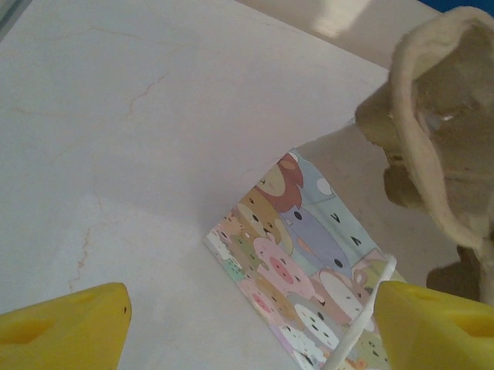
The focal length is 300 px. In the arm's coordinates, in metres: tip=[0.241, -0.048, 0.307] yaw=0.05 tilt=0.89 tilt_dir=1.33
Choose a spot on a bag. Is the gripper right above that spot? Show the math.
Bag: pixel (304, 263)
Spot straight below the gripper: (167, 307)
Gap right in the picture ≈ 0.076 m
Gap up in the picture ≈ 0.027 m
Picture right, in the arm's axes = (cos(yaw), sin(yaw)) = (cos(0.05), sin(0.05)) = (0.999, 0.050)
Picture up, in the arm's axes = (-sin(yaw), cos(yaw)) = (-0.050, 0.999)
Move = gap right · picture right + gap up · picture up = 0.076 · (0.999, 0.050) + 0.027 · (-0.050, 0.999) = (0.075, 0.031) m
New position = tip + move = (0.241, -0.048) + (0.075, 0.031) = (0.316, -0.017) m
Length of the move = √(0.075² + 0.031²) = 0.081 m
Lined up (within 0.02 m)? 0.081 ≥ 0.02, so no
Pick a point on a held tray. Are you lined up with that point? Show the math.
Held tray: pixel (444, 131)
Spot straight below the gripper: (167, 307)
Gap right in the picture ≈ 0.128 m
Gap up in the picture ≈ 0.094 m
Picture right, in the arm's axes = (cos(yaw), sin(yaw)) = (cos(0.05), sin(0.05)) = (0.999, 0.050)
Picture up, in the arm's axes = (-sin(yaw), cos(yaw)) = (-0.050, 0.999)
Move = gap right · picture right + gap up · picture up = 0.128 · (0.999, 0.050) + 0.094 · (-0.050, 0.999) = (0.123, 0.100) m
New position = tip + move = (0.241, -0.048) + (0.123, 0.100) = (0.364, 0.052) m
Length of the move = √(0.123² + 0.100²) = 0.159 m
Lined up (within 0.02 m)? 0.159 ≥ 0.02, so no
